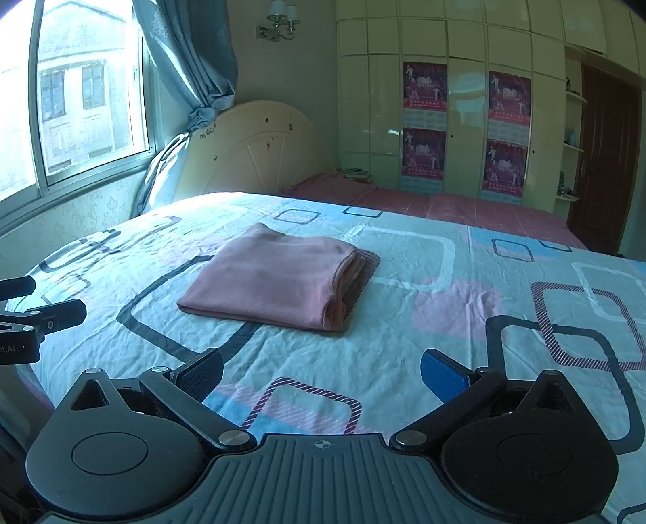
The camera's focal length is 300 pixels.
Query: Distance from camera to the surface at (511, 312): does it exceed 540 millimetres? Reply YES or NO.
Result: NO
Query: How far are the surface at (448, 260) and the surface at (109, 161) from each other (millimeters)?
Result: 1308 millimetres
Query: Could you tell me how far apart the surface at (268, 64) and the surface at (533, 163) really are (millimeters)?
Result: 2296 millimetres
